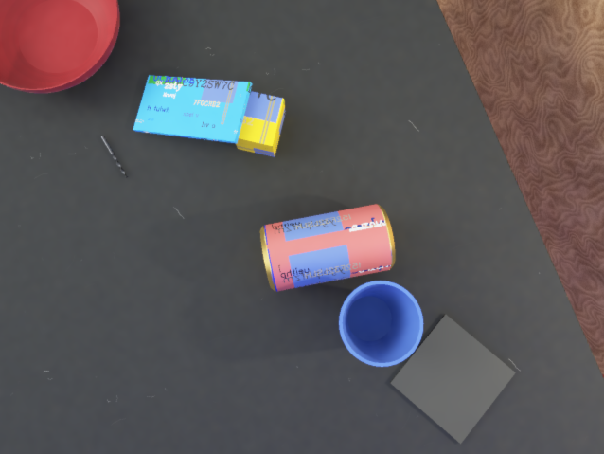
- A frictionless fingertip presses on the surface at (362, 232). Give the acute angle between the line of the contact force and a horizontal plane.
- 81 degrees
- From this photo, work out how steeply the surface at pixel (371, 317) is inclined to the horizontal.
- 0 degrees
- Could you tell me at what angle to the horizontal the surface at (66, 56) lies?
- 0 degrees
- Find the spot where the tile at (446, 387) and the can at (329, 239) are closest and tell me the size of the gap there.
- 0.08 m
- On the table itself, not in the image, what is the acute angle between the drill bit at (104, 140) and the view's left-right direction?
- 58 degrees
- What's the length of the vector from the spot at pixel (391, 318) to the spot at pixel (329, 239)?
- 0.12 m
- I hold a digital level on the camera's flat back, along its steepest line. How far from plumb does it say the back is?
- 83 degrees
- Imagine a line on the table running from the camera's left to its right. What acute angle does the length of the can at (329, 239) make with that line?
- 11 degrees
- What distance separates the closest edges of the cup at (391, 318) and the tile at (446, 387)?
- 0.03 m
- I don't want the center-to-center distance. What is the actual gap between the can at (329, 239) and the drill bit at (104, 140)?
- 0.16 m
